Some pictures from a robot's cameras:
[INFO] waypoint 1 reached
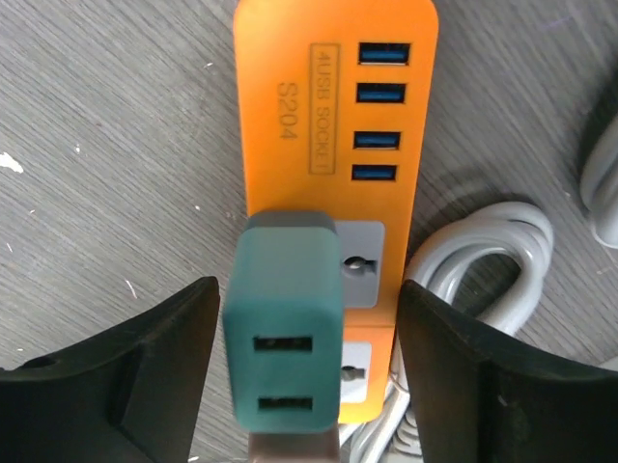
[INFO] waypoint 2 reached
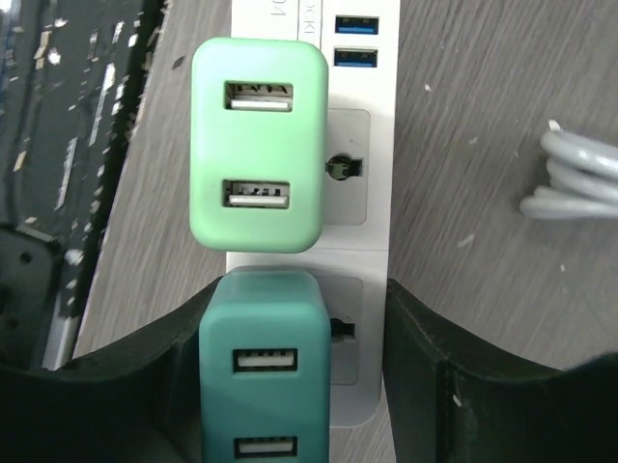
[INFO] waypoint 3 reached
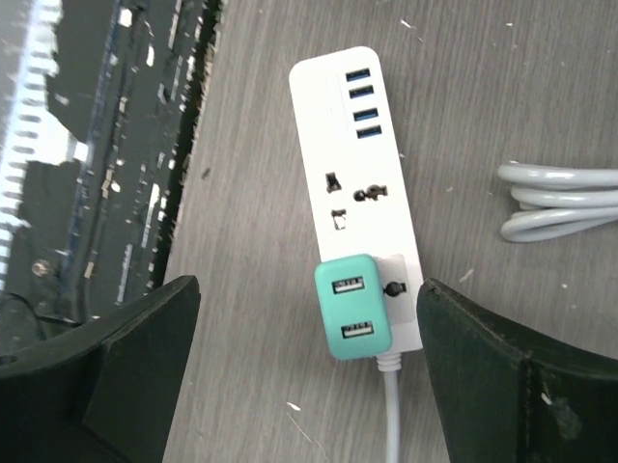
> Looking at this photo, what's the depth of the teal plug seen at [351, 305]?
0.164 m
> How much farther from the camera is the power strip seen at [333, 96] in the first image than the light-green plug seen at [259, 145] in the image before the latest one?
0.028 m
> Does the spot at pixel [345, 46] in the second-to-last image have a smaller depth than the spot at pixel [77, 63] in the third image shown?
yes
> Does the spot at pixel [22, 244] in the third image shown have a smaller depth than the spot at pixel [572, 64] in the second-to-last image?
no
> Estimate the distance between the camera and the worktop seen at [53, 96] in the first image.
0.136 m
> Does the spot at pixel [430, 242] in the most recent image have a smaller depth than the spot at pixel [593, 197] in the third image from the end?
no
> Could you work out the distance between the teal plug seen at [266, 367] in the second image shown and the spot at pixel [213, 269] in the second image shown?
0.150 m
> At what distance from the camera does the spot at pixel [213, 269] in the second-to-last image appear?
0.223 m
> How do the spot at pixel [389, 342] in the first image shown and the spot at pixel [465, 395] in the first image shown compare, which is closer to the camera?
the spot at pixel [465, 395] in the first image shown
